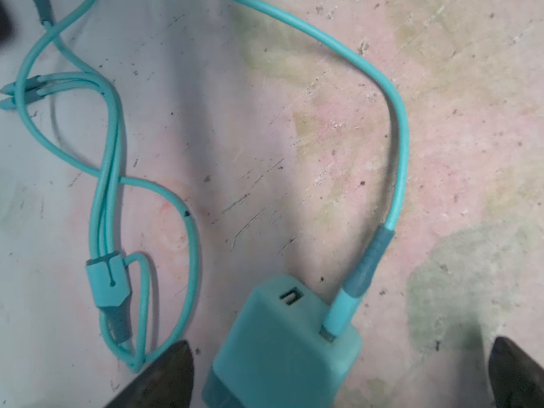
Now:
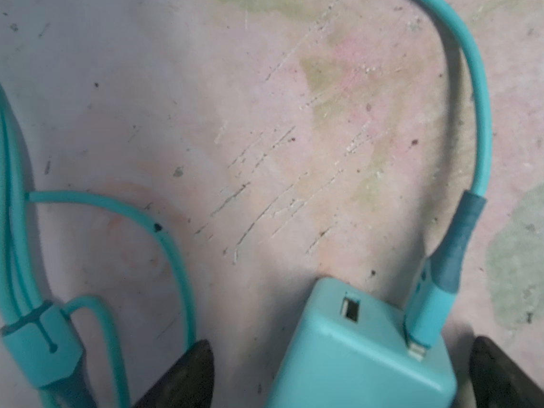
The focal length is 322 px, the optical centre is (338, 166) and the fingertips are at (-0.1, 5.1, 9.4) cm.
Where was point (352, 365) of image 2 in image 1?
[278, 335]
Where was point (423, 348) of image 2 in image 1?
[330, 337]
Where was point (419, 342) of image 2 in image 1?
[327, 330]
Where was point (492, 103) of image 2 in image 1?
[421, 162]
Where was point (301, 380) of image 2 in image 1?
[243, 337]
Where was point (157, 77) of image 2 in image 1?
[206, 113]
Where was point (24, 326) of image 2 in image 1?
[99, 263]
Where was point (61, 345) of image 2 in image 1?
[118, 283]
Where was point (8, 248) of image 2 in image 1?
[102, 210]
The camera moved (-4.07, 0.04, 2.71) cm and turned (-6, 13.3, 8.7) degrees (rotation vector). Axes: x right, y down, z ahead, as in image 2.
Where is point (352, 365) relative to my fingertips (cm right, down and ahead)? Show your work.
Match in image 1: (278, 335)
Lens distortion: small
Without the rotation = (278, 335) rotated by (6, -13.3, -8.7) degrees = (226, 316)
Shift in x = 226 − 352 = -126 px
Pixels from centre = 226 − 338 = -112 px
Depth = (focal length × move right − pixels from centre × move ahead) / shift = (322 × (-4.07) − (-112) × 2.71) / (-126) = (-1310.54 − (-303.52)) / (-126) = -1007.02 / (-126) = 8.0 cm
Right of the camera ≈ 0.4 cm
Down from the camera ≈ 4.6 cm
From the fingertips = (right, down, depth) − fingertips = (0.4, 4.6, 8.0) − (-0.1, 5.1, 9.4) = (0.5, -0.5, -1.4) cm
Between the fingers? maybe
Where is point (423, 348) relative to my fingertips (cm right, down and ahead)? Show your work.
Match in image 1: (330, 337)
Lens distortion: small
Without the rotation = (330, 337) rotated by (6, -13.3, -8.7) degrees = (279, 304)
Shift in x = 279 − 423 = -144 px
Pixels from centre = 279 − 338 = -59 px
Depth = (focal length × move right − pixels from centre × move ahead) / shift = (322 × (-4.07) − (-59) × 2.71) / (-144) = (-1310.54 − (-159.89)) / (-144) = -1150.65 / (-144) = 8.0 cm
Right of the camera ≈ 2.1 cm
Down from the camera ≈ 4.2 cm
From the fingertips = (right, down, depth) − fingertips = (2.1, 4.2, 8.0) − (-0.1, 5.1, 9.4) = (2.2, -0.9, -1.4) cm
Between the fingers? maybe
